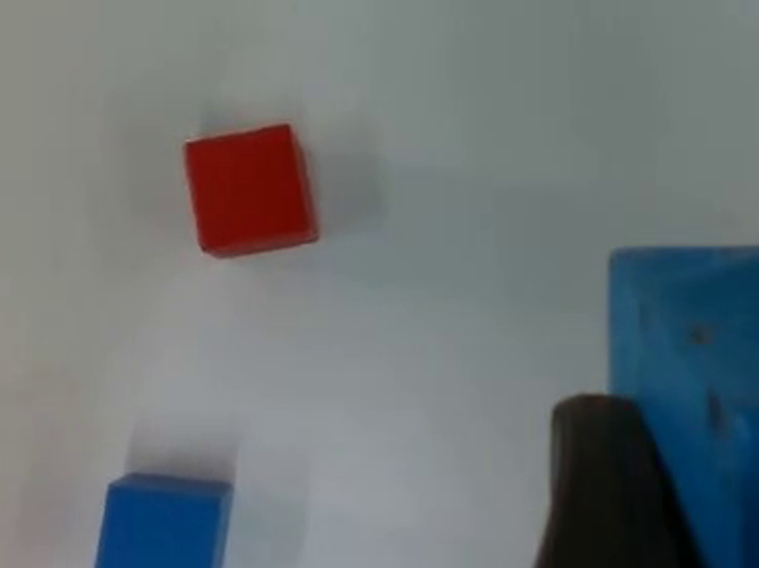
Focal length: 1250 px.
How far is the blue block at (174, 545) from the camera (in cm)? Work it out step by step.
True size ~ 3.0 cm
Endpoints: (101, 536), (223, 552)
Size in pixels = sqrt((223 - 101)**2 + (552 - 536)**2) = 123 px
Distance from the camera = focal length * true size / size in pixels = 1250 * 3.0 / 123 = 30.5 cm
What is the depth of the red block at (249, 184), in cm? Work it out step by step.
True size ~ 3.2 cm
Endpoints: (240, 134), (261, 251)
Size in pixels = sqrt((261 - 240)**2 + (251 - 134)**2) = 119 px
Distance from the camera = focal length * true size / size in pixels = 1250 * 3.2 / 119 = 33.6 cm
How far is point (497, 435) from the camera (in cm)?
34.1
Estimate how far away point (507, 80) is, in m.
0.36
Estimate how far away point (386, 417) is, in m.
0.34
